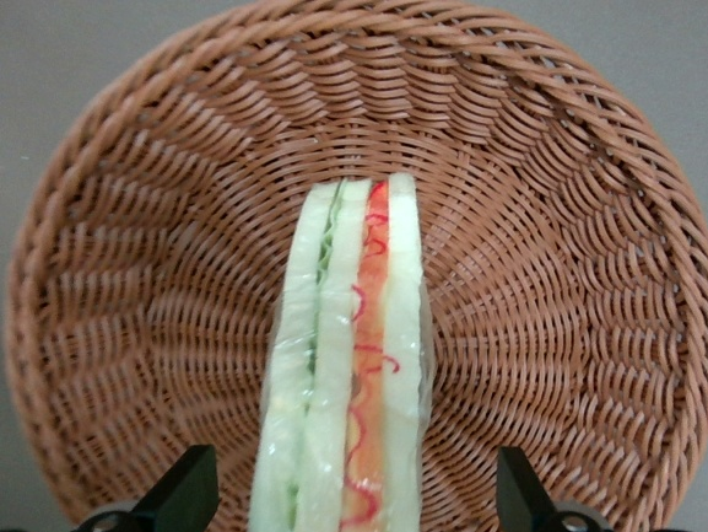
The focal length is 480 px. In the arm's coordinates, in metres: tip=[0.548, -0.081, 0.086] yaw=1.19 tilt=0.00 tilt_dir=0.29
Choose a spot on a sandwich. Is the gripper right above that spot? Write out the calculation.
Sandwich: pixel (344, 395)
Going straight down, the gripper lands at: (360, 453)
Offset right in the image ≈ -0.003 m
Offset up in the image ≈ 0.027 m
Image right, in the arm's axes = (cos(yaw), sin(yaw)) = (cos(1.19), sin(1.19)) = (0.372, 0.928)
Image up, in the arm's axes = (-sin(yaw), cos(yaw)) = (-0.928, 0.372)
Move = offset right × image right + offset up × image up = -0.003 × (0.372, 0.928) + 0.027 × (-0.928, 0.372) = (-0.026, 0.007) m
Target = tip + move = (0.548, -0.081) + (-0.026, 0.007) = (0.522, -0.074) m
Length of the move = √((-0.026)² + 0.007²) = 0.027 m
Lined up (within 0.02 m)? 0.027 ≥ 0.02, so no
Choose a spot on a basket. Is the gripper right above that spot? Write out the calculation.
Basket: pixel (563, 245)
Going straight down, the gripper lands at: (360, 453)
Offset right in the image ≈ 0.093 m
Offset up in the image ≈ 0.066 m
Image right, in the arm's axes = (cos(yaw), sin(yaw)) = (cos(1.19), sin(1.19)) = (0.372, 0.928)
Image up, in the arm's axes = (-sin(yaw), cos(yaw)) = (-0.928, 0.372)
Move = offset right × image right + offset up × image up = 0.093 × (0.372, 0.928) + 0.066 × (-0.928, 0.372) = (-0.027, 0.111) m
Target = tip + move = (0.548, -0.081) + (-0.027, 0.111) = (0.521, 0.030) m
Length of the move = √((-0.027)² + 0.111²) = 0.114 m
Lined up (within 0.02 m)? 0.114 ≥ 0.02, so no
